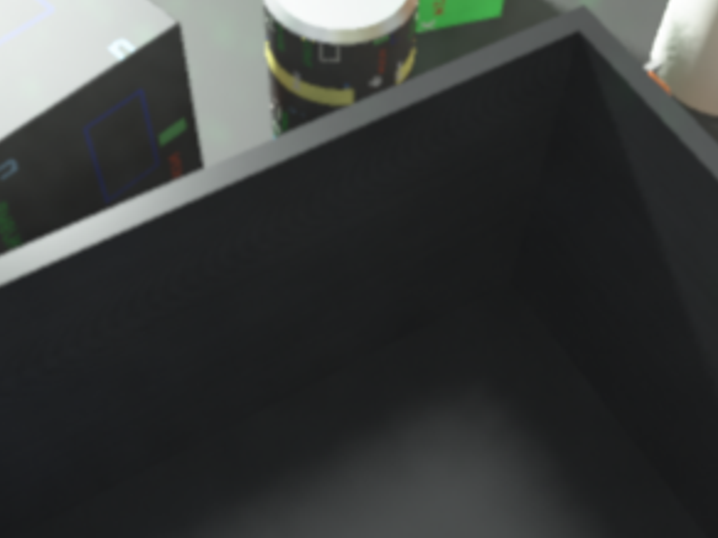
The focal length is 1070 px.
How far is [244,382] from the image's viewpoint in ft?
1.45

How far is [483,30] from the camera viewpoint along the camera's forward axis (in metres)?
0.60

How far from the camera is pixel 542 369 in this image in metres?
0.48

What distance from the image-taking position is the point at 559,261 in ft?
1.50

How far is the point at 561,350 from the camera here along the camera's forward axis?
49.1cm
